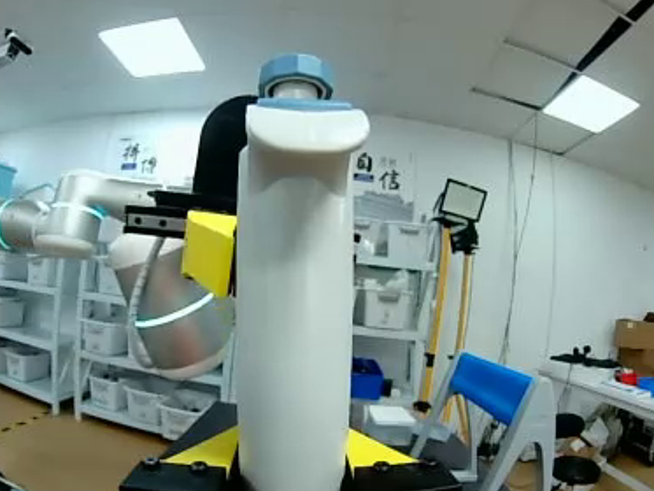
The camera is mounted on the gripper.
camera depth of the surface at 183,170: 2.85 m
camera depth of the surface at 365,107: 2.85 m
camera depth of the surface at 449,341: 2.61 m
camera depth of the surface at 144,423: 2.03 m
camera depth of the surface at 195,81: 2.54 m
